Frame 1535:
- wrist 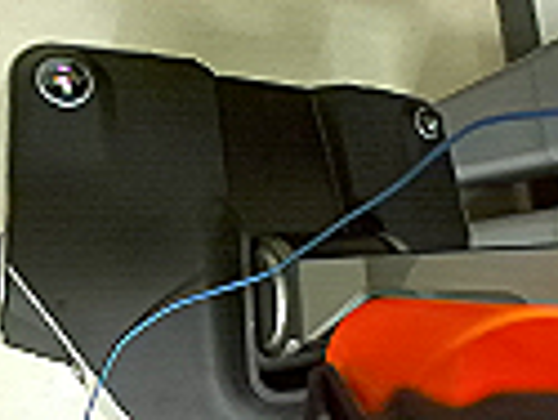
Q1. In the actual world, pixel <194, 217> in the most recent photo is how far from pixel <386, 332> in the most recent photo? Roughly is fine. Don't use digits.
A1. three hundred thirty-four millimetres

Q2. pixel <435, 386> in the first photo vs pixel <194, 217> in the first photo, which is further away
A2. pixel <194, 217> in the first photo

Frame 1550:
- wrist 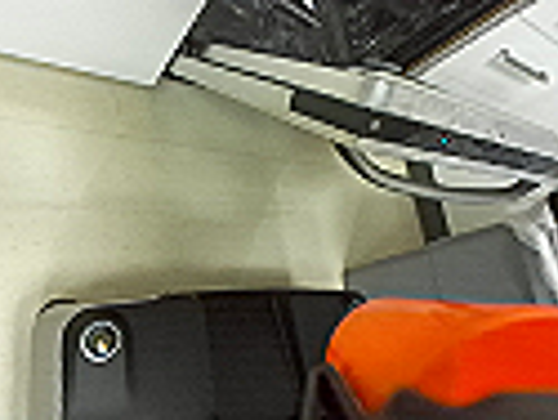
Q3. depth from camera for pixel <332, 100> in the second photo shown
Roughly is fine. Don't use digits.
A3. four hundred seventy-eight millimetres

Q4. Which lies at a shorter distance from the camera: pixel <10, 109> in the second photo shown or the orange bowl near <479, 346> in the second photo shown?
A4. the orange bowl near <479, 346> in the second photo shown

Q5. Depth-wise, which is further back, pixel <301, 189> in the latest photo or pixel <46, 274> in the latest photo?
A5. pixel <301, 189> in the latest photo

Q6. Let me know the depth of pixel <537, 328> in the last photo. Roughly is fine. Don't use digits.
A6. one hundred nine millimetres

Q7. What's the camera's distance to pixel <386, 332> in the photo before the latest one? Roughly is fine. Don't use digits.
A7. one hundred fifty millimetres

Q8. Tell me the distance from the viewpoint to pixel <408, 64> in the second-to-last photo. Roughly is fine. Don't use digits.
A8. one thousand one hundred millimetres

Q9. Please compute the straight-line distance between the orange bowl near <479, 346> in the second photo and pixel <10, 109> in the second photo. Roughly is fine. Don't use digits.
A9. one thousand twenty-three millimetres

